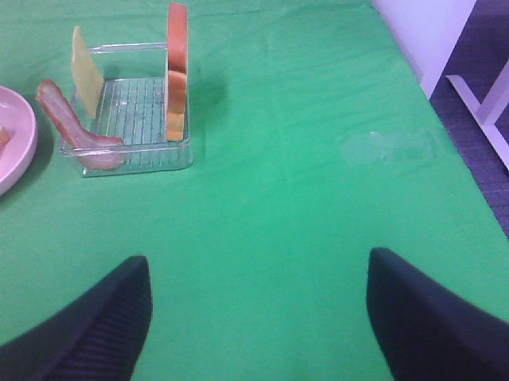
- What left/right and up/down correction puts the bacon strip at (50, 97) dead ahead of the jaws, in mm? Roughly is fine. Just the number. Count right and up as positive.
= [-197, 4]
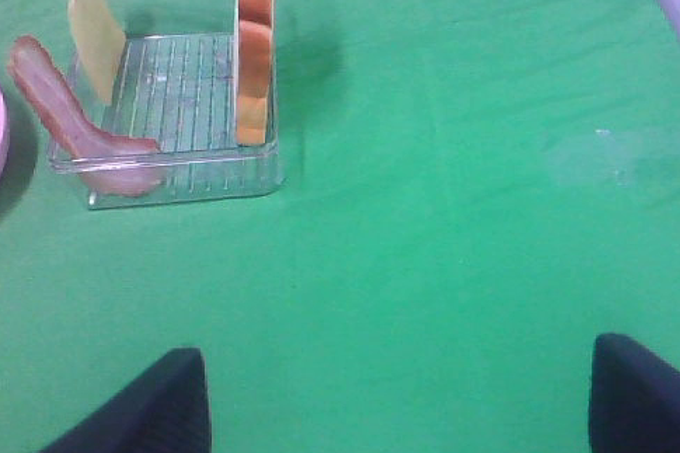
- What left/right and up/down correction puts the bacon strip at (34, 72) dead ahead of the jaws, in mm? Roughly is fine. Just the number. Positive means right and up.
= [-196, 1]
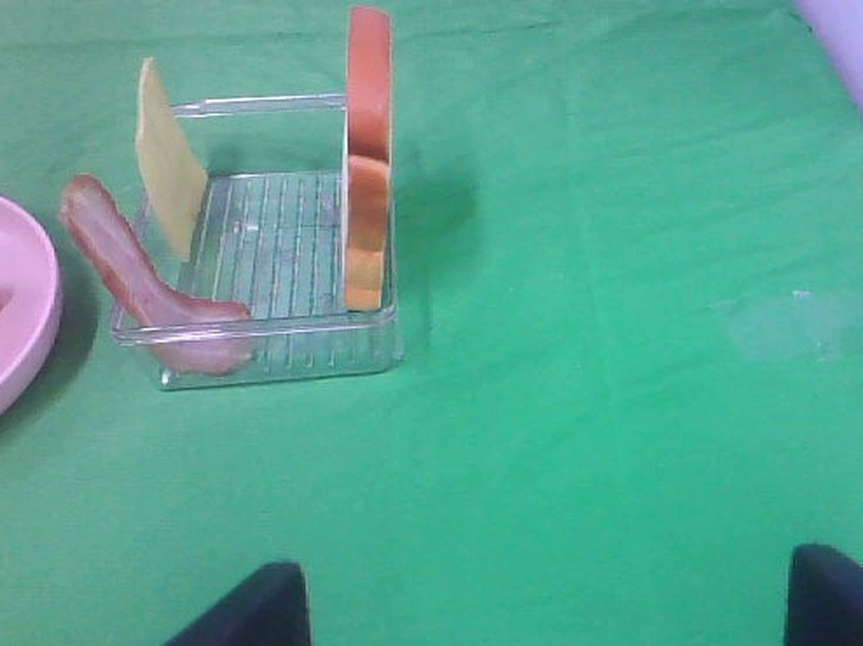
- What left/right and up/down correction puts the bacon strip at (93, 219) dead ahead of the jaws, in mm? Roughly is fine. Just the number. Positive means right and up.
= [-196, 1]
